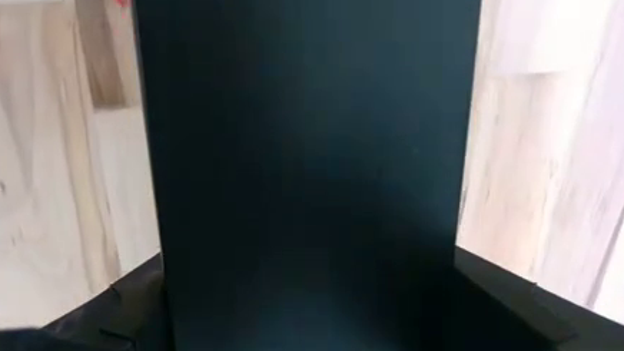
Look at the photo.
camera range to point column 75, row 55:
12.4 centimetres
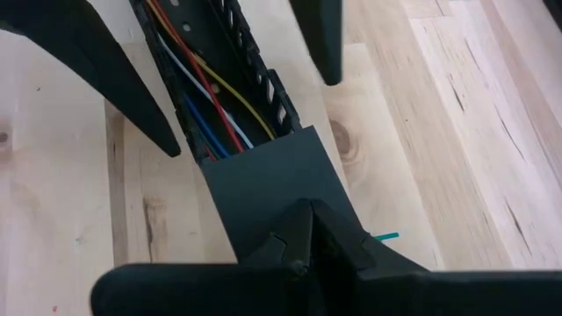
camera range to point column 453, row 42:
21.5 centimetres
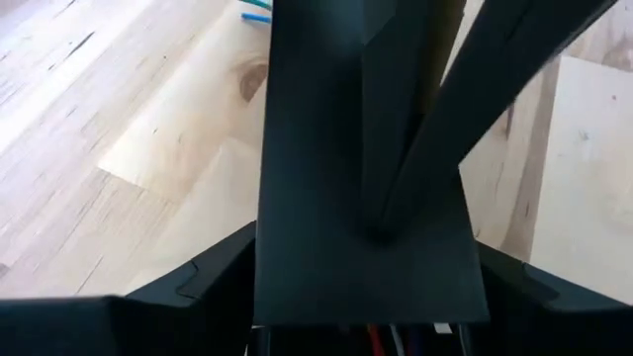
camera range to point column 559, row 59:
16.0 centimetres
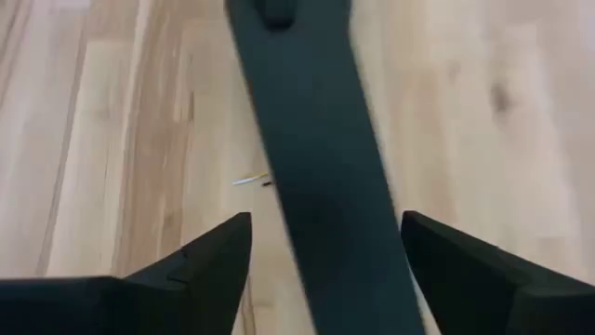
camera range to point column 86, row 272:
22.7 centimetres
